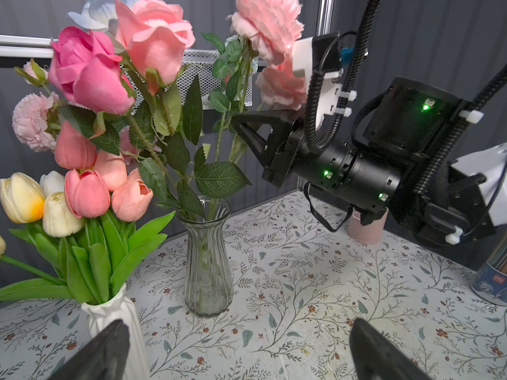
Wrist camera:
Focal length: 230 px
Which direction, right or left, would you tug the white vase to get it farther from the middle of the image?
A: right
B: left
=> B
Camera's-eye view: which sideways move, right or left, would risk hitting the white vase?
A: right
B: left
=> B
